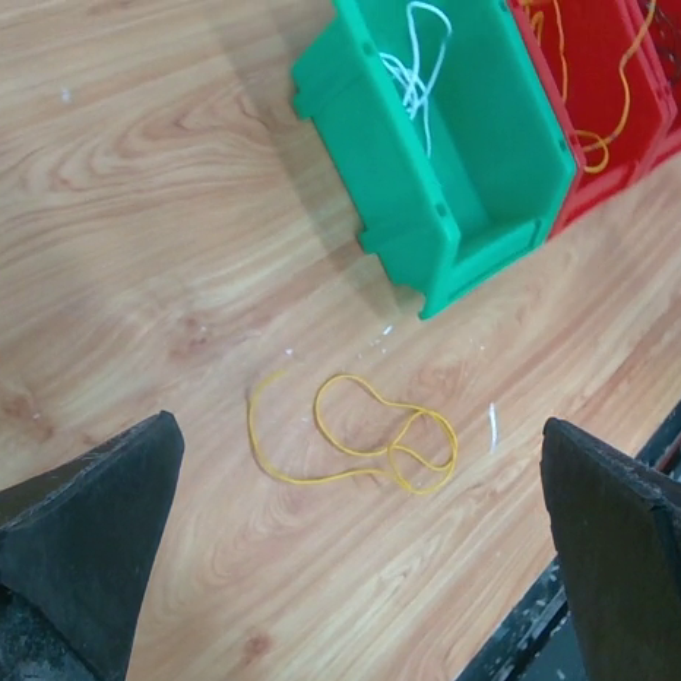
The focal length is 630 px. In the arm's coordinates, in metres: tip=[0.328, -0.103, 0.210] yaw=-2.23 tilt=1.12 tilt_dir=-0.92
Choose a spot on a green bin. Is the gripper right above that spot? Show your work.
Green bin: at (491, 146)
Going straight down, the gripper lands at: (168, 442)
Error right in the image: about 0.191 m
Error up in the image: about 0.200 m
Image right, in the arm's axes = (cos(yaw), sin(yaw)) = (cos(-2.23), sin(-2.23)) = (-0.612, -0.790)
Image up, in the arm's axes = (-sin(yaw), cos(yaw)) = (0.790, -0.612)
Move = error right * image right + error up * image up = 0.191 * (-0.612, -0.790) + 0.200 * (0.790, -0.612) = (0.041, -0.273) m
Target = tip + move = (0.328, -0.103) + (0.041, -0.273) = (0.369, -0.376) m
Length of the move = sqrt(0.041^2 + (-0.273)^2) = 0.276 m
Lined up (within 0.02 m)? 0.276 >= 0.02, so no
